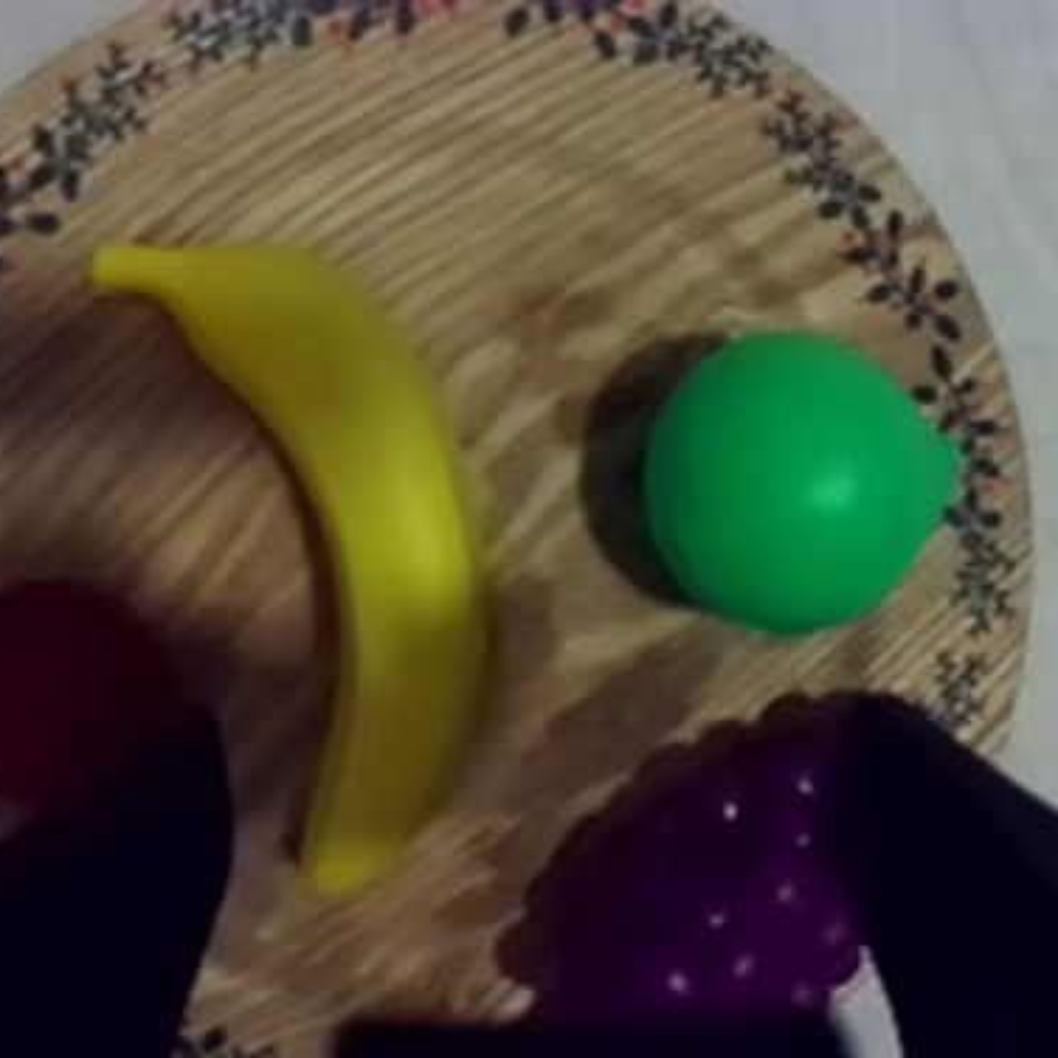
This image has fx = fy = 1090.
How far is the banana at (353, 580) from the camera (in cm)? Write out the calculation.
Actual size ≈ 13.5 cm
Edges: (234, 246), (433, 802)
Apparent size = √((433 - 234)² + (802 - 246)²) = 591 px
Distance from the camera = focal length · actual size / apparent size = 1090 · 13.5 / 591 = 24.9 cm
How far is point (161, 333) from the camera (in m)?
0.24
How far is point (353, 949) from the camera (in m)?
0.27
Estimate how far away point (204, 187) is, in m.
0.24
